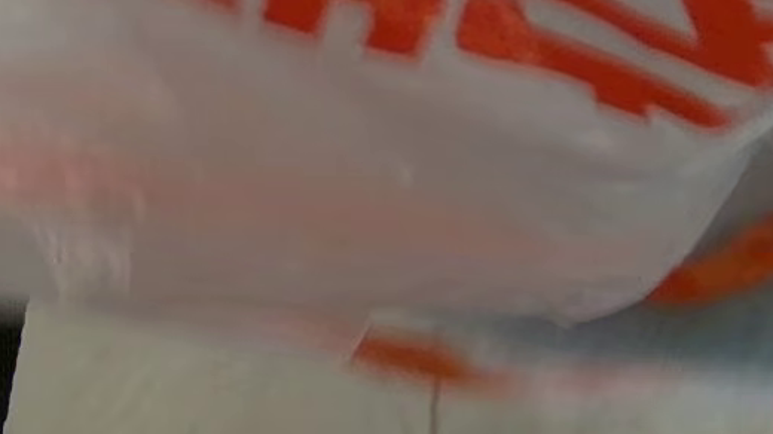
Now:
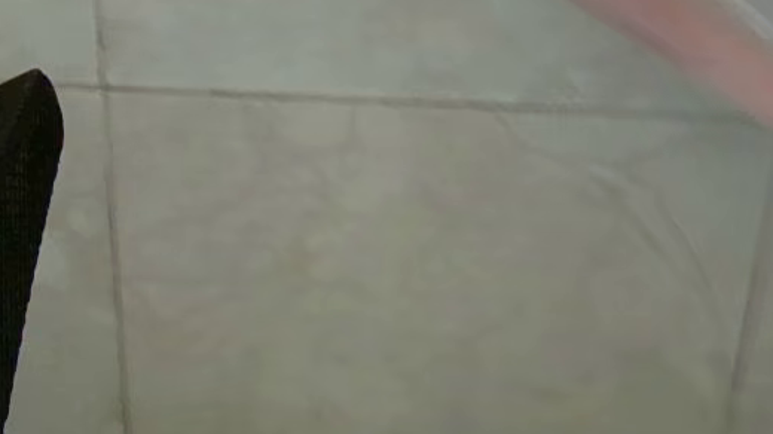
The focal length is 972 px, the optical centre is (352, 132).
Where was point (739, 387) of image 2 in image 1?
out of view
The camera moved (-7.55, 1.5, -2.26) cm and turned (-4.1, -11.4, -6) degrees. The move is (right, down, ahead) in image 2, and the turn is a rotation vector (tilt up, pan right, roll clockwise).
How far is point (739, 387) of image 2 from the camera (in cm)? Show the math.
Same point in image 1: out of view, so can't triangulate
Depth: about 46.9 cm
